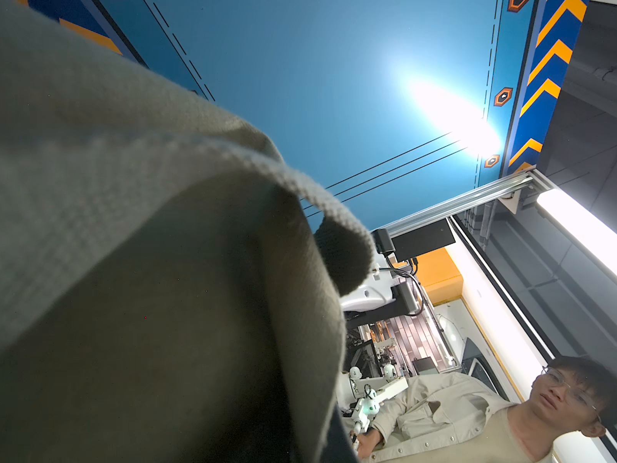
camera depth of pixel <280, 54> (inches)	20.0
depth at pixel <339, 321> (inches)	2.8
real distance pixel <360, 139> to pixel <458, 187> (inches)	15.4
straight-line distance pixel <375, 145> to pixel <553, 74> (inches)	16.8
sensor-to-pixel <494, 93> distance (inches)	24.4
distance from camera to pixel <360, 139> (inches)	26.1
pixel <458, 187> rearward offset from pixel <553, 74> (inches)	8.7
